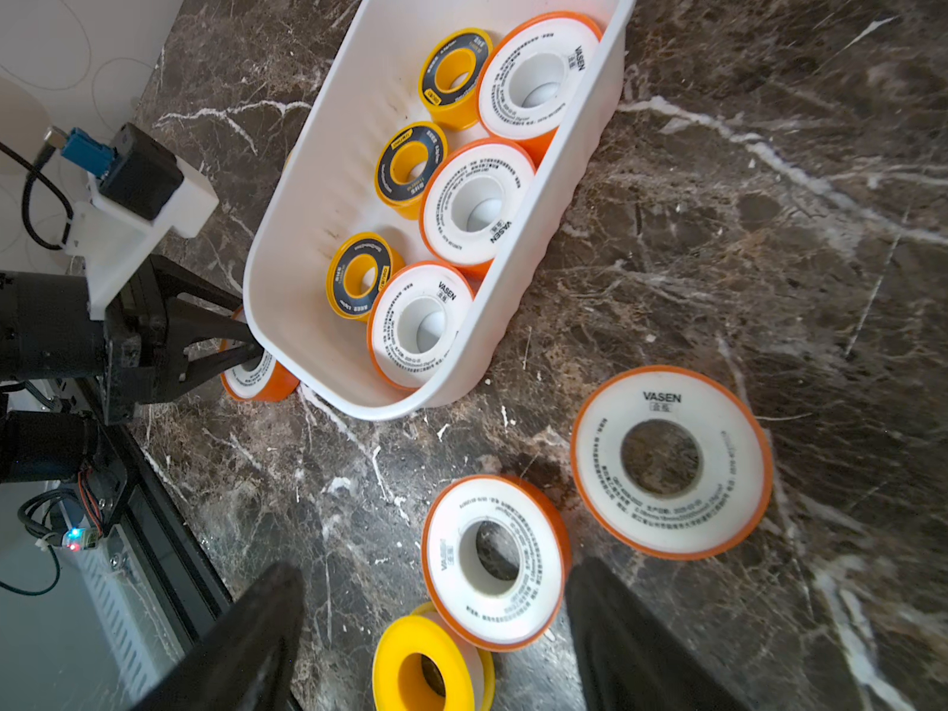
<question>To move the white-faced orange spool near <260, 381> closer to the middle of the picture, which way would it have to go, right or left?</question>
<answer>right</answer>
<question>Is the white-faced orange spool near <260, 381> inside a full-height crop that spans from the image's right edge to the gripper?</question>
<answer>no</answer>
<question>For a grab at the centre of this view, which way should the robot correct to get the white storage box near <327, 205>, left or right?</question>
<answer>left</answer>
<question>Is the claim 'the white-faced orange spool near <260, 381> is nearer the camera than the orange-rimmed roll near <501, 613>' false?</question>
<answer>yes</answer>
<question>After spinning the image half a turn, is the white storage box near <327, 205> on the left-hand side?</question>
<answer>no</answer>
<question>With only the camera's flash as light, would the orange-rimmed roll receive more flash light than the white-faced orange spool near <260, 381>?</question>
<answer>yes</answer>
